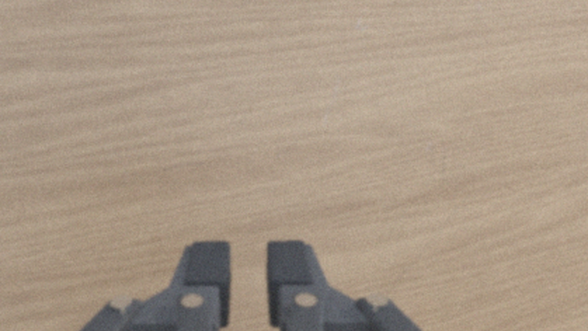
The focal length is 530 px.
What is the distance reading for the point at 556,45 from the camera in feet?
0.804

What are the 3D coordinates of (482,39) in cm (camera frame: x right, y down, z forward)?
(7.6, -5.1, 22.6)

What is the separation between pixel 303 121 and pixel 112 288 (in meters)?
0.087

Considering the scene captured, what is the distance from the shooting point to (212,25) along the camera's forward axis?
175mm

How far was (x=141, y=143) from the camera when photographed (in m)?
0.168

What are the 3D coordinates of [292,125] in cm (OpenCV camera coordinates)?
(-0.1, -1.4, 19.1)

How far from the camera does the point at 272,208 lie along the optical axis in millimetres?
191

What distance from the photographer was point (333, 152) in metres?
0.200

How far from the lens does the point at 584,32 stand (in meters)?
0.252

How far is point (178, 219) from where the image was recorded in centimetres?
17.5

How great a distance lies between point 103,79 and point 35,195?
41 mm

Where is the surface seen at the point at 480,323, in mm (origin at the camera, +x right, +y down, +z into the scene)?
(81, 69, 239)

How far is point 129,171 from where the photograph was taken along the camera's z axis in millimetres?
167

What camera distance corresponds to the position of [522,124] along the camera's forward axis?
24.0 centimetres

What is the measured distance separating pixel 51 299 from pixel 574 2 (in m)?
0.245
